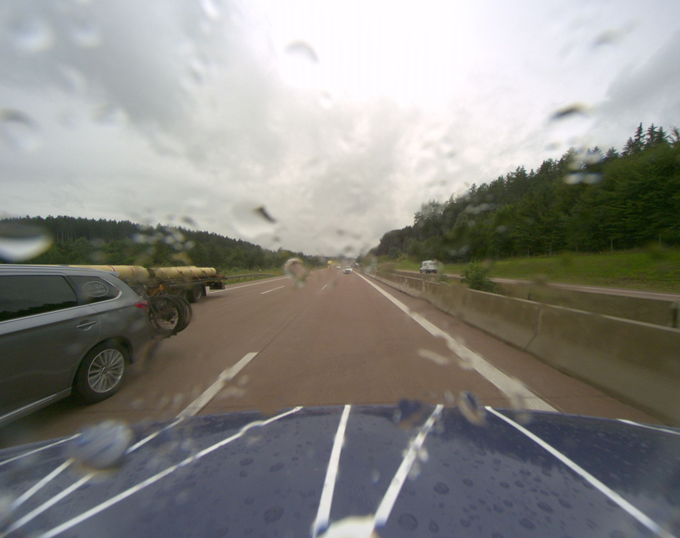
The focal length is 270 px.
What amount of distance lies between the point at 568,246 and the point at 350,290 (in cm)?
4294

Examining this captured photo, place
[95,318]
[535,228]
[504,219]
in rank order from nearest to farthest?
1. [95,318]
2. [535,228]
3. [504,219]

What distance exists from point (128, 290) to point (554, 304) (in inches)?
349

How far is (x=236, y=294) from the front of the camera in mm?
17286

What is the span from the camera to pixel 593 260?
31.4 metres

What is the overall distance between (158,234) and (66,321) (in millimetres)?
81469

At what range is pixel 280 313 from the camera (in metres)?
10.00

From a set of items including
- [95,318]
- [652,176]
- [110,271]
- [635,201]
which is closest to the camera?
[95,318]

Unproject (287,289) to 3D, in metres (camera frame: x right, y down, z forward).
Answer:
(-3.70, 1.48, 19.75)

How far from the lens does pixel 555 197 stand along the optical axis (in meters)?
49.5

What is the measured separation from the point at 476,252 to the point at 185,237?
79.0m

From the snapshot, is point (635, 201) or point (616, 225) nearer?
point (635, 201)

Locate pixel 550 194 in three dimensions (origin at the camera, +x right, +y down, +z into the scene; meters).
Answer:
(37.60, -13.18, 47.57)

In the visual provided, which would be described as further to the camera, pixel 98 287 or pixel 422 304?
pixel 422 304

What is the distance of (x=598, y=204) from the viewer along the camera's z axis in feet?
119

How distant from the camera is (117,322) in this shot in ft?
11.8

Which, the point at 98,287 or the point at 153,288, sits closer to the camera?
the point at 98,287

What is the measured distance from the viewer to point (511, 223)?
184 ft

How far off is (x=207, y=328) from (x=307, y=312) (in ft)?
10.8

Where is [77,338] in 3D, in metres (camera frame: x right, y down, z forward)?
(-2.86, 0.76, 3.09)

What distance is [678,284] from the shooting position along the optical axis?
66.0 feet

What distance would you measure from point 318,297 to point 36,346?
11.8 m

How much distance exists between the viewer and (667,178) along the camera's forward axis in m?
27.3
